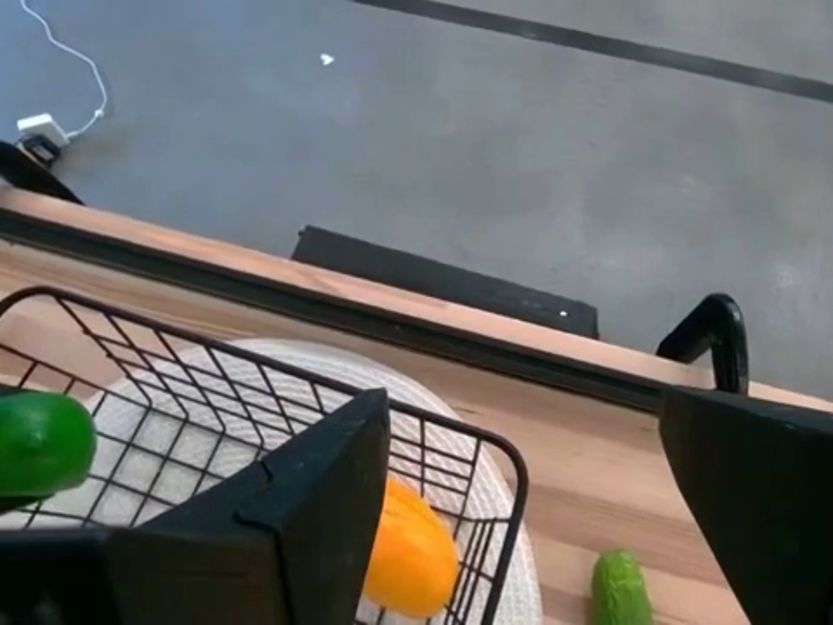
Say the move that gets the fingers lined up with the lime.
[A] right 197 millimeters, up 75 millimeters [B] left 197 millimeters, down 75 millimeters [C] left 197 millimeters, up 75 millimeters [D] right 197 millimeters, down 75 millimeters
B
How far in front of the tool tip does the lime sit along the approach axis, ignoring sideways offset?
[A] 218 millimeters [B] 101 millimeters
B
